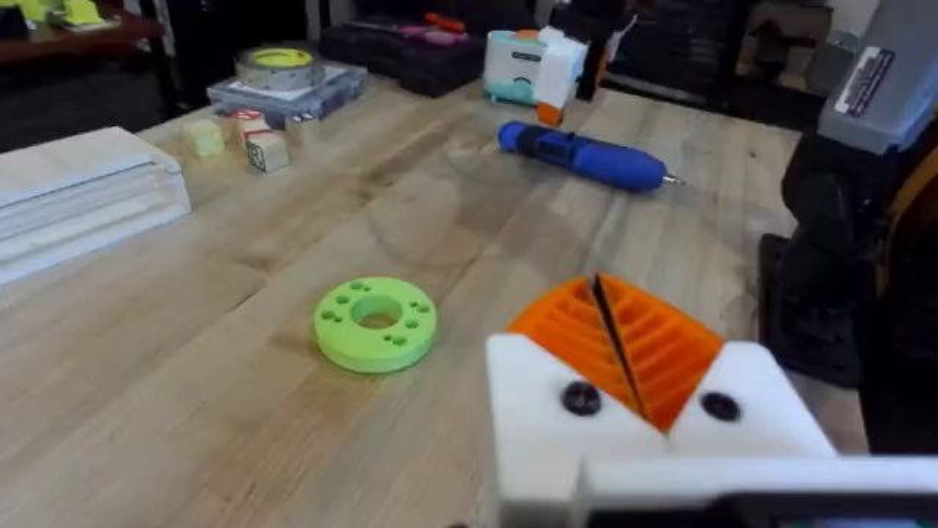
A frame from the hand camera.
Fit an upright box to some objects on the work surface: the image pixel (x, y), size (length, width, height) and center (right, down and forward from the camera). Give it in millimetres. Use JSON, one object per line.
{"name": "green plastic disc", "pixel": [364, 324], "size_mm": [86, 79, 20], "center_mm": [-69, 47, 390]}

